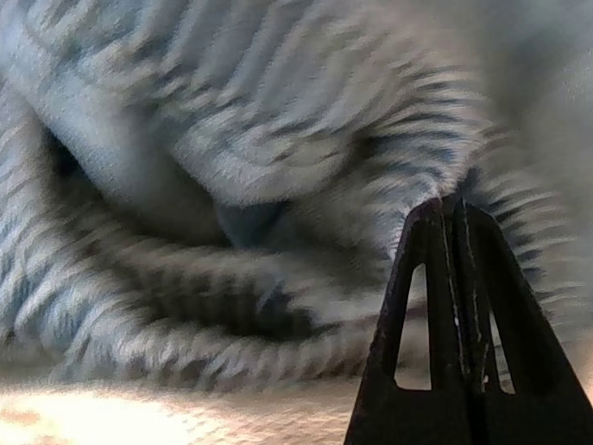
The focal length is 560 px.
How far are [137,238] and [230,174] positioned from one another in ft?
0.118

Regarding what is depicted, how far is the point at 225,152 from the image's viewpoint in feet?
0.478

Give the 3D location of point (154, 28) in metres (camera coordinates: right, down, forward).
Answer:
(-0.033, -0.047, 0.142)

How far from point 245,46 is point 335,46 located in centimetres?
2.2

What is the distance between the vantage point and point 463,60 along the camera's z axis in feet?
0.427

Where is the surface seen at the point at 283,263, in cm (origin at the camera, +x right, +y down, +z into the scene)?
(-0.3, 1.1, 15.4)

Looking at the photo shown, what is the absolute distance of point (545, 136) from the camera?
0.137m

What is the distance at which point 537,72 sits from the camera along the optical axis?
0.134 metres

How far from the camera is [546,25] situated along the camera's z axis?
12.9 cm

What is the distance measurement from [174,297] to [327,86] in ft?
0.235

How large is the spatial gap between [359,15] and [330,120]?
0.026 meters

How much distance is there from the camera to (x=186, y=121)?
0.150 metres

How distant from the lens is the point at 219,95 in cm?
14.4

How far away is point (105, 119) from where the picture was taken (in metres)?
0.152

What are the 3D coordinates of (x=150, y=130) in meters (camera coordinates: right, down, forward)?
(-0.037, -0.024, 0.154)

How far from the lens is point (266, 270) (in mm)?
155

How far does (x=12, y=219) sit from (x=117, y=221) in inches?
1.02

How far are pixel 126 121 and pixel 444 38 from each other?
83 millimetres
